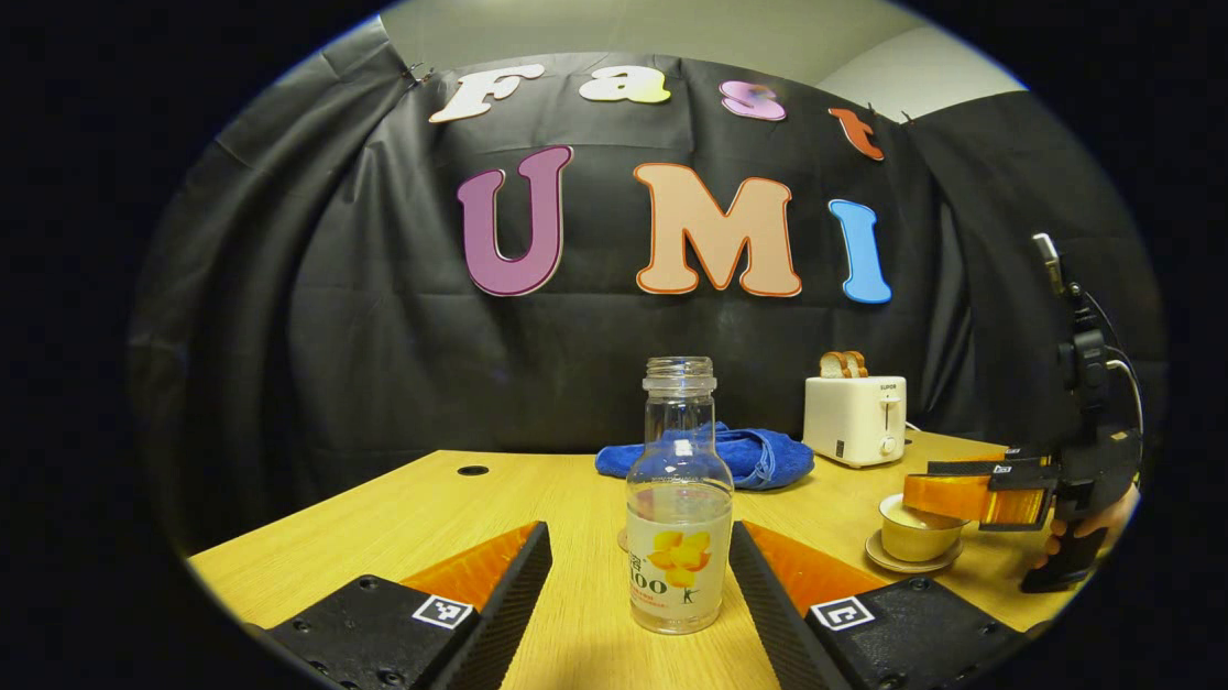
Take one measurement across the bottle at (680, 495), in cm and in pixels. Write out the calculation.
Real size ≈ 5.1 cm
Opposite edges: (628, 495), (731, 495)
Size in the image = 731 − 628 = 103 px
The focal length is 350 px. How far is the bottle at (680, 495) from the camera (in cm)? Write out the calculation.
Distance from the camera = focal length × real size ÷ size in the image = 350 × 5.1 ÷ 103 = 17.3 cm
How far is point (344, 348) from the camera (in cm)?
51.7
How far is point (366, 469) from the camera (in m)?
0.548
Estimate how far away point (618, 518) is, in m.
0.354
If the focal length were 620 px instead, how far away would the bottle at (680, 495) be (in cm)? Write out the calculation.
Distance from the camera = focal length × real size ÷ size in the image = 620 × 5.1 ÷ 103 = 30.7 cm
